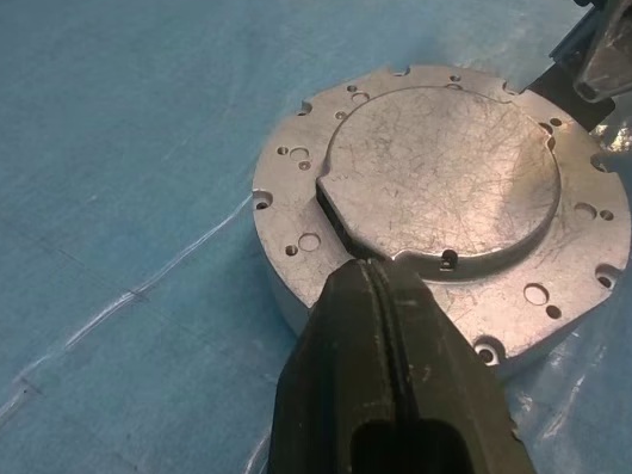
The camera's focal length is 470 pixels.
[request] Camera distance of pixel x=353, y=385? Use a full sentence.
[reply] In this image, the depth of pixel x=353, y=385 is roughly 2.4 inches.
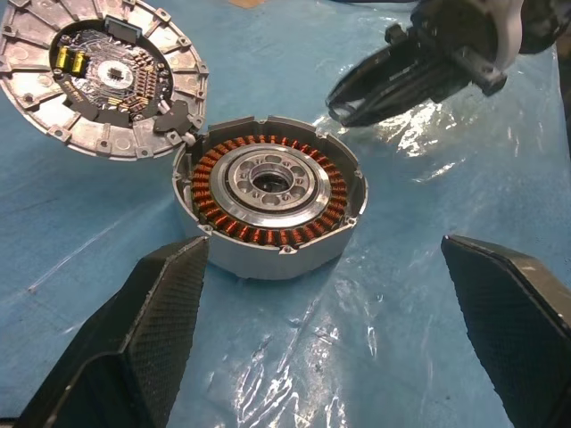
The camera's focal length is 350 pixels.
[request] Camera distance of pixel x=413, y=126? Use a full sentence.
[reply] In this image, the depth of pixel x=413, y=126 is roughly 10.9 inches.
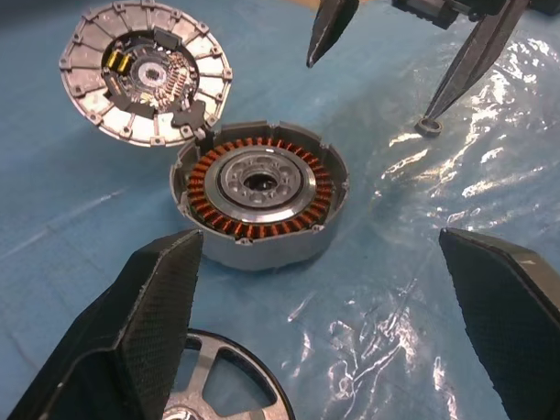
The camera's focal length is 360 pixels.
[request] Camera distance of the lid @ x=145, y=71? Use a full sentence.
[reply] In this image, the depth of the lid @ x=145, y=71 is roughly 8.4 inches.
